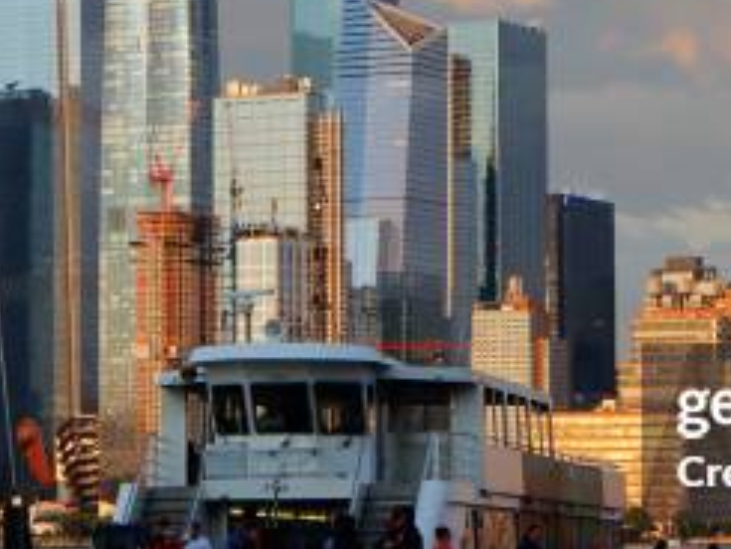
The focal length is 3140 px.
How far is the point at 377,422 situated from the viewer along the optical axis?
5446 cm

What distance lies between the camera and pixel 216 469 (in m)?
53.6

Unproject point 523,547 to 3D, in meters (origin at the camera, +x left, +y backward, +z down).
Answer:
(-2.71, -53.90, 4.68)

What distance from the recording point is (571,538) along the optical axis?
65.9 m

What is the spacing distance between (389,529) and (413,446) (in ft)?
14.6

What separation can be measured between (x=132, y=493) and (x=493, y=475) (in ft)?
22.6

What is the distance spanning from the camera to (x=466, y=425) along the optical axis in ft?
181

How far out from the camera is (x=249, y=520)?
53.3 meters

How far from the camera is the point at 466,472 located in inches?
2156

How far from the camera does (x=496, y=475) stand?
186 ft

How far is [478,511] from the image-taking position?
180 feet

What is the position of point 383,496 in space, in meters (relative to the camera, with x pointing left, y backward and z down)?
(-0.30, -53.31, 3.76)

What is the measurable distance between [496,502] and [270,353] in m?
5.65

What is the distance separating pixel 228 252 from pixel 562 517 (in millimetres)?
8903

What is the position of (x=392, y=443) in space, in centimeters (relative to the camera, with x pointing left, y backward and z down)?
(-47, -5483, 294)

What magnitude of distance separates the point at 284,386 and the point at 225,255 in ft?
44.0

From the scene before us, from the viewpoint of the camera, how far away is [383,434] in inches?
2152

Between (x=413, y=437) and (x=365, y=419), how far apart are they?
1199mm
